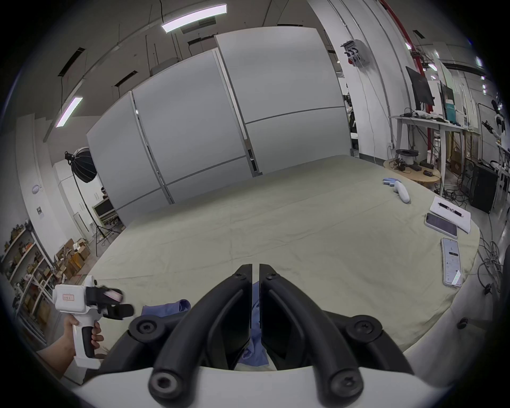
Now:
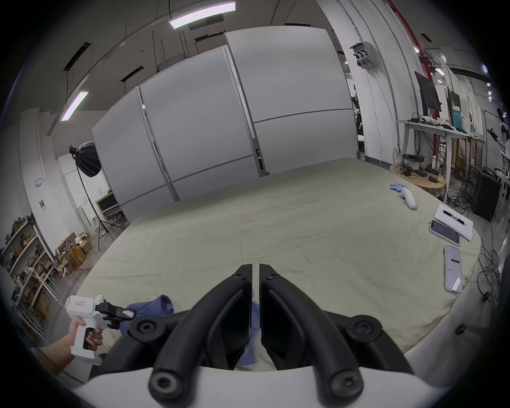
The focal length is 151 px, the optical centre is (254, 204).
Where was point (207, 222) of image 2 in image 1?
[199, 223]
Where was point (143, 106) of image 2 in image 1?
[136, 111]
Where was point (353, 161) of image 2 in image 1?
[346, 157]
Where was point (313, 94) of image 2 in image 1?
[304, 94]
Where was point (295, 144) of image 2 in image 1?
[288, 143]
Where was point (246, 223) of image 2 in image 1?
[237, 222]
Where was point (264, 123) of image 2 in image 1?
[256, 123]
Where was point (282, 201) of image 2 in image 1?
[272, 200]
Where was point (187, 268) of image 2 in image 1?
[178, 268]
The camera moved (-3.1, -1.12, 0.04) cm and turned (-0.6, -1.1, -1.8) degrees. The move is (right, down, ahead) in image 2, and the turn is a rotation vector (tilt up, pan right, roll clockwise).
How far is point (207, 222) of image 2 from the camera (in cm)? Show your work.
Match in image 1: (199, 223)
Lens distortion: small
Corrected for the turn = (199, 223) rotated by (0.6, 1.1, 1.8) degrees = (202, 220)
Parallax in x = 202 − 207 = -5 px, too small to triangulate
Depth ≈ 73.0 cm
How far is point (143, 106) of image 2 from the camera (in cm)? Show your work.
Match in image 1: (136, 111)
Lens distortion: too large to triangulate
Depth ≈ 110.2 cm
